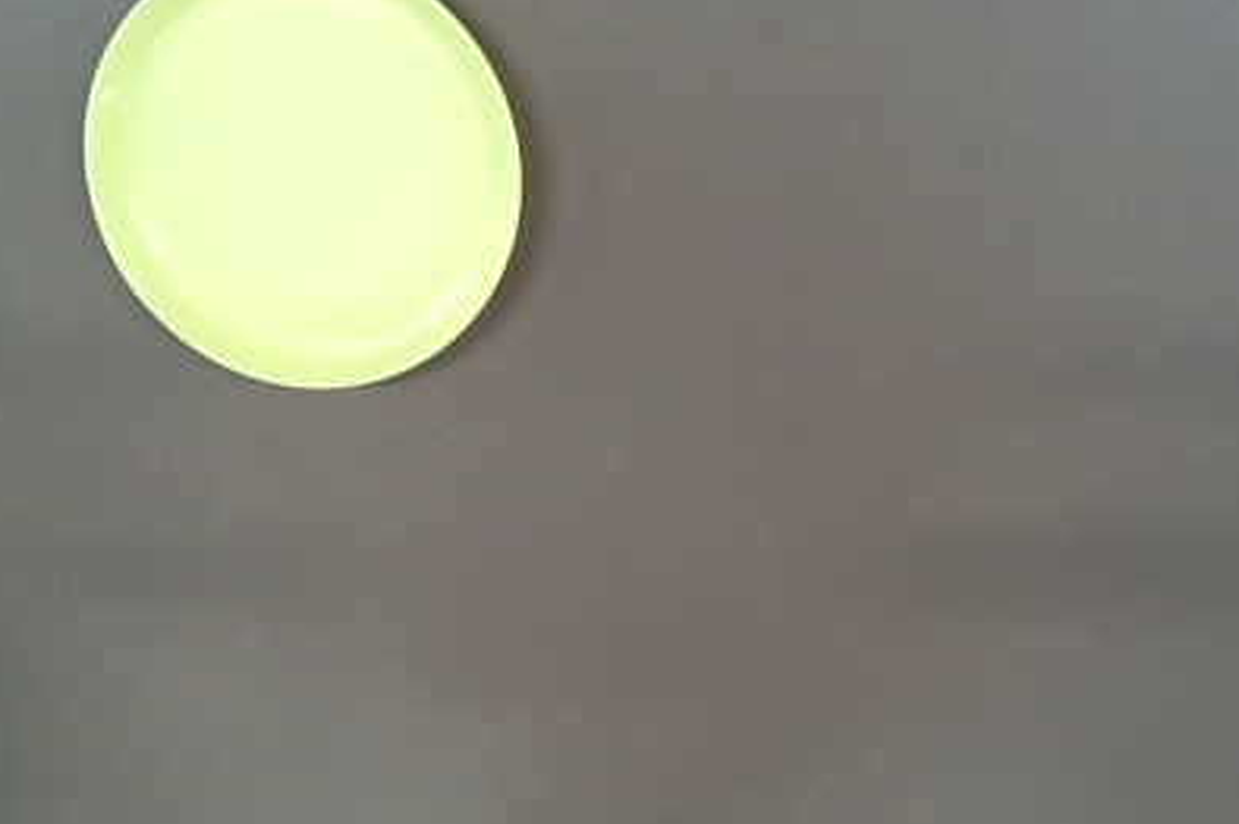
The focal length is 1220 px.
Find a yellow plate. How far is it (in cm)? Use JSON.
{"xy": [300, 124], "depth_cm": 52.2}
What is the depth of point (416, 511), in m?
0.58
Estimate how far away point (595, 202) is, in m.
0.53
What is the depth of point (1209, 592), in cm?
58.8
